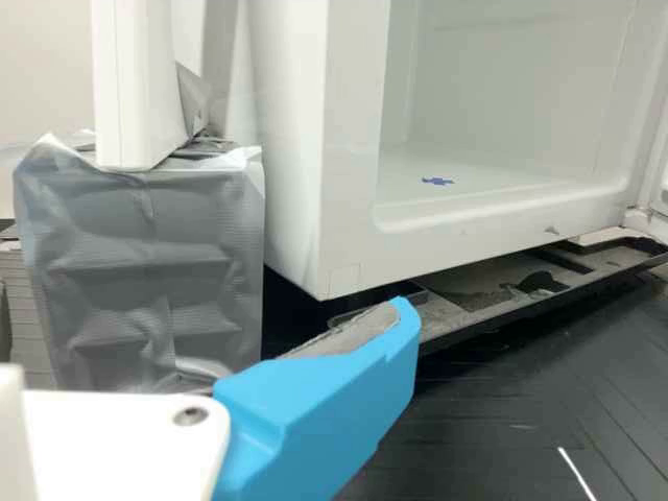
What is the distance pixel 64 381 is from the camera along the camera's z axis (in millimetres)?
194

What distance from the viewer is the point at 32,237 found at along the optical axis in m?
0.174

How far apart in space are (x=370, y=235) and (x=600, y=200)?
20.5 cm

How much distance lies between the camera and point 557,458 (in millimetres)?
183

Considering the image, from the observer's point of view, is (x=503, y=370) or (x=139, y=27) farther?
(x=503, y=370)

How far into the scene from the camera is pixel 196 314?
0.195 m

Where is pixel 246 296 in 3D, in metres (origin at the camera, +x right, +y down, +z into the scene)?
(-0.041, 0.021, 0.202)

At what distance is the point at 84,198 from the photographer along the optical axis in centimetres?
17.4

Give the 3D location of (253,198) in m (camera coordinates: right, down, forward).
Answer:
(-0.035, -0.021, 0.188)

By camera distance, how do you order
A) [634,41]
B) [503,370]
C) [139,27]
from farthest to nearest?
[634,41]
[503,370]
[139,27]

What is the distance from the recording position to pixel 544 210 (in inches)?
11.37

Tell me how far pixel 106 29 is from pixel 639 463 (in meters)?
0.260

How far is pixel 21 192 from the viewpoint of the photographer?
6.64 inches

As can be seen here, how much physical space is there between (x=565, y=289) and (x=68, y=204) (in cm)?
27.1

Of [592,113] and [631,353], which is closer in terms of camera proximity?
[631,353]

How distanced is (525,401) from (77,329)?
198 millimetres

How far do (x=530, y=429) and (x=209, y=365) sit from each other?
143mm

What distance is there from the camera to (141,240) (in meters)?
0.183

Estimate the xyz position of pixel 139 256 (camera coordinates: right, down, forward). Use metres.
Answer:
(-0.080, 0.002, 0.184)

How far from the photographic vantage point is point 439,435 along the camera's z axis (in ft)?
0.625

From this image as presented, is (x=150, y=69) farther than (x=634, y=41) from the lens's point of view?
No

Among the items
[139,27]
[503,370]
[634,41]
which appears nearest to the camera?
[139,27]

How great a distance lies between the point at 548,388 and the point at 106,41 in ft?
0.781
